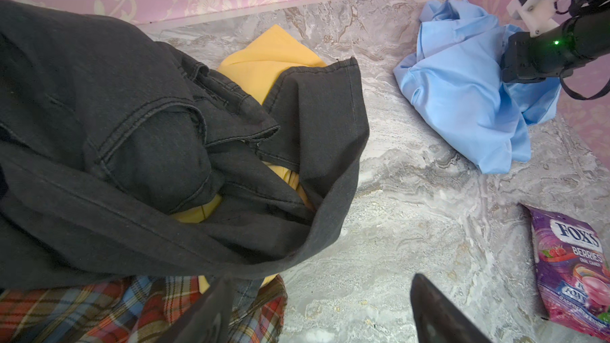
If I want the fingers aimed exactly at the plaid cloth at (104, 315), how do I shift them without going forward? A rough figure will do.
Left: 16cm, down: 9cm.
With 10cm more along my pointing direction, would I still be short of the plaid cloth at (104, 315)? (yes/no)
No.
